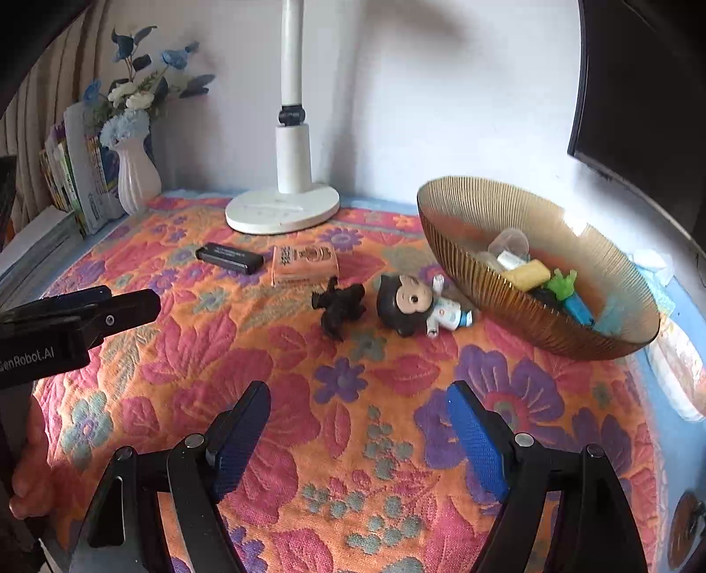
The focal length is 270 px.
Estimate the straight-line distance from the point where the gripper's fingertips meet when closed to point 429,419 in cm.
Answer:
5.2

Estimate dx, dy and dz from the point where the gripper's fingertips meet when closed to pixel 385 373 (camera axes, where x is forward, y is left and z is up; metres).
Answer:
(0.040, -0.018, -0.003)

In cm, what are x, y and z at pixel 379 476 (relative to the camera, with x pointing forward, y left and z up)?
(12.1, -1.2, -8.4)

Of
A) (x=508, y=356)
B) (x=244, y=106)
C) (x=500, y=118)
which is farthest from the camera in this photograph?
(x=244, y=106)

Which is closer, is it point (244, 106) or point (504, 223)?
point (504, 223)

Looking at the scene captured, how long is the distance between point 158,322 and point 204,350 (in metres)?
0.066

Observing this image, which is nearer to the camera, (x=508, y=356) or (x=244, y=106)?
(x=508, y=356)

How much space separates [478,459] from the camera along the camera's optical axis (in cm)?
7.5

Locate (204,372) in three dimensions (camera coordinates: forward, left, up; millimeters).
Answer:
(160, 102, -40)

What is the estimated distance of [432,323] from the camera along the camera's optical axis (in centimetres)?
18.3

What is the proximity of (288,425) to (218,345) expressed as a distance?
8.2 centimetres

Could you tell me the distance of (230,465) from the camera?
6.6cm

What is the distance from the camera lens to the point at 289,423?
0.141 m

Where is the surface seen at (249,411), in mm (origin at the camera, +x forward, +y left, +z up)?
(86, 37, -35)

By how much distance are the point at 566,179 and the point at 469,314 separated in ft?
1.133

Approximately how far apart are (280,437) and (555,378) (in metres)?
0.198

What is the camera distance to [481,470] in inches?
2.79

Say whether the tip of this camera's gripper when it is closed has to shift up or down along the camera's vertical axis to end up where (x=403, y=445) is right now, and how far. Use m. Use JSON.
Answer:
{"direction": "down", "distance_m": 0.036}

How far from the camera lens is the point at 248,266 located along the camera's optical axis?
232 millimetres

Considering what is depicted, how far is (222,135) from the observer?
0.382m

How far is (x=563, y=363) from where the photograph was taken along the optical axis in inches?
6.85

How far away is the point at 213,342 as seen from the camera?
0.179m

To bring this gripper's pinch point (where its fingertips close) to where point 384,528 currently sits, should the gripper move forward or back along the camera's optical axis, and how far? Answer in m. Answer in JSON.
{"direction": "back", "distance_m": 0.029}

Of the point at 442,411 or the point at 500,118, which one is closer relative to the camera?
the point at 442,411

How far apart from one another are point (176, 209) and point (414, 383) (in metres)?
0.444

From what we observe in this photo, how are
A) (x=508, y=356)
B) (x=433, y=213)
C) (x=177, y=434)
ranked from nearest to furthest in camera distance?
(x=177, y=434) < (x=508, y=356) < (x=433, y=213)
